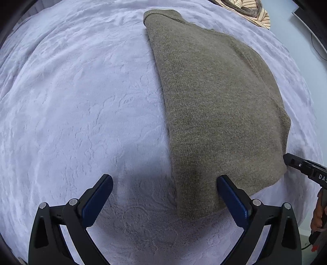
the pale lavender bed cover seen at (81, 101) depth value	12.1 cm
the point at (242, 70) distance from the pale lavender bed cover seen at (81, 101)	22.6 cm
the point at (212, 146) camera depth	11.5 cm
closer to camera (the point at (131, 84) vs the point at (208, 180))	the point at (208, 180)
